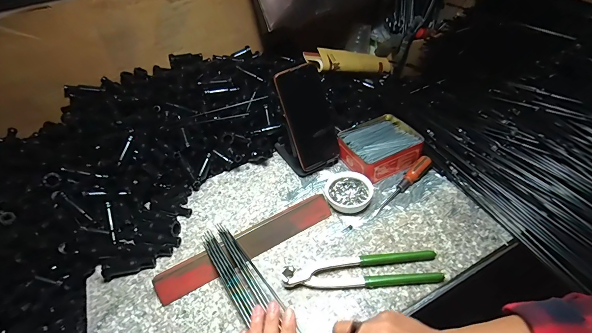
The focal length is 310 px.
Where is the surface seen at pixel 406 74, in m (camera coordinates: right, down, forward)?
(0.246, -0.205, 0.694)

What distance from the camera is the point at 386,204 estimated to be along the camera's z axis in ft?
1.595

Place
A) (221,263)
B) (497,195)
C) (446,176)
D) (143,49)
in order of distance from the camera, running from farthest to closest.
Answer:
(143,49) → (446,176) → (497,195) → (221,263)

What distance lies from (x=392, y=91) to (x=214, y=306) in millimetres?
519

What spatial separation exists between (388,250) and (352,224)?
0.064 meters

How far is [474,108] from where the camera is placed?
55.0 cm

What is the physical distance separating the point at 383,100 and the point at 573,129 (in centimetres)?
30.8

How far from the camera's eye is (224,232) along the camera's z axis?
43.8 cm

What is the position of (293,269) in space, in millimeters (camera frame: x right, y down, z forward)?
(-4, 134, 405)

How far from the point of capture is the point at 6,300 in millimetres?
407

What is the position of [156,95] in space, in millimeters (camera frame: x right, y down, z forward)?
(-275, -140, 615)

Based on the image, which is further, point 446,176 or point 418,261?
point 446,176

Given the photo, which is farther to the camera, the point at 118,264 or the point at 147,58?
the point at 147,58

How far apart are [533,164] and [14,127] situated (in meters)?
0.898

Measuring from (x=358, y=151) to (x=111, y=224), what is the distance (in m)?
0.408

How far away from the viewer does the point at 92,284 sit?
17.04 inches

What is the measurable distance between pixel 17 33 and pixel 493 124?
32.27 inches

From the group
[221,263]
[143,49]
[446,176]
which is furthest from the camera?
[143,49]

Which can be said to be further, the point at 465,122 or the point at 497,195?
the point at 465,122

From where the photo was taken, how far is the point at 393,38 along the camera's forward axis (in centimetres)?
74.5

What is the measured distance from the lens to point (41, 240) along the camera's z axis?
0.437 meters

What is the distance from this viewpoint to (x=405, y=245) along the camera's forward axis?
0.434m

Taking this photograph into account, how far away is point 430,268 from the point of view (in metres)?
0.405
